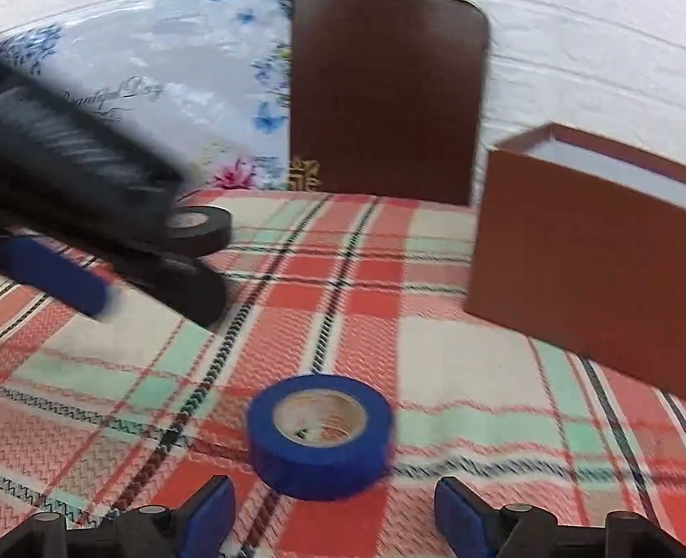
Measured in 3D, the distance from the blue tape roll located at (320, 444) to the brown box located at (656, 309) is 0.189 m.
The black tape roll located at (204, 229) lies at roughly 0.372 m from the camera.
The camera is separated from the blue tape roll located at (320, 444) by 0.160 m.
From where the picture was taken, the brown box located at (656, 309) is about 0.219 m away.
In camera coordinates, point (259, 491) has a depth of 0.160 m.
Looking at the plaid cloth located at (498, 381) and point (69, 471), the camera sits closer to point (69, 471).
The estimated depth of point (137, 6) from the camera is 0.492 m.
